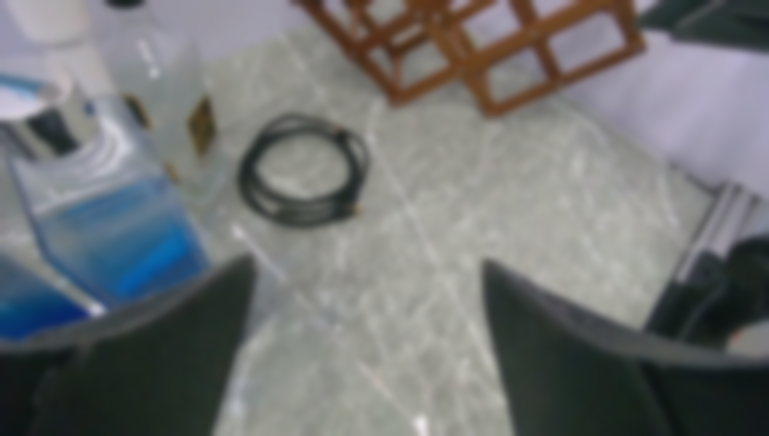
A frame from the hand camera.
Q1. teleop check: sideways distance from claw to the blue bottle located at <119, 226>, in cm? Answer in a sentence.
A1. The side offset from the fingertips to the blue bottle located at <119, 226> works out to 12.1 centimetres left.

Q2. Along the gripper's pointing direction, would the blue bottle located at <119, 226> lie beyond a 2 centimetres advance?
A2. yes

